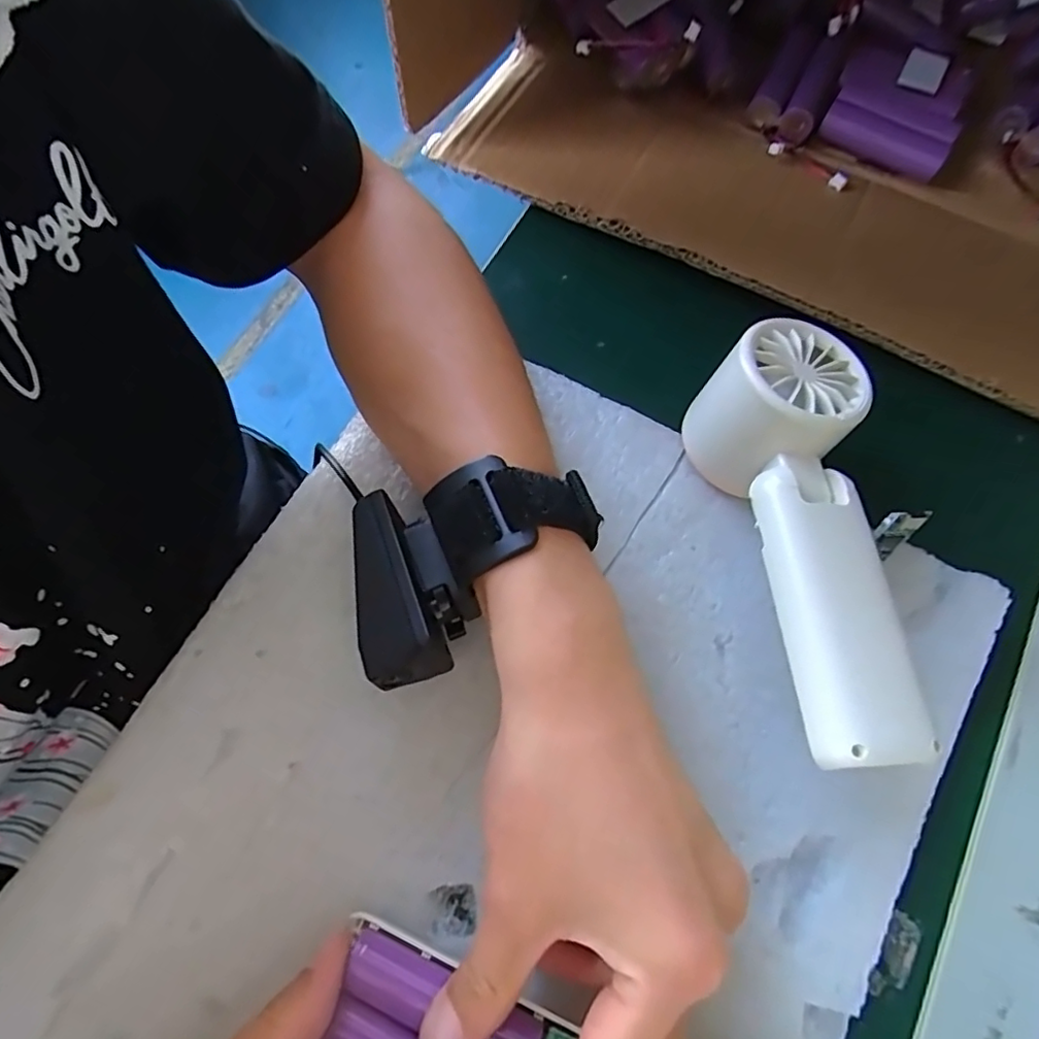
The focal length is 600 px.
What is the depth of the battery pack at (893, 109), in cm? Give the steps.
Opposite edges: (839, 81), (960, 132)
Actual size ≈ 7.2 cm
Size in the image = √((960 - 839)² + (132 - 81)²) = 131 px
Distance from the camera = focal length · actual size / size in the image = 600 · 7.2 / 131 = 33.0 cm
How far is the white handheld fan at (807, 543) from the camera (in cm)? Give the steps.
Opposite edges: (759, 321), (842, 768)
Actual size ≈ 17.4 cm
Size in the image = √((842 - 759)² + (768 - 321)²) = 455 px
Distance from the camera = focal length · actual size / size in the image = 600 · 17.4 / 455 = 22.9 cm
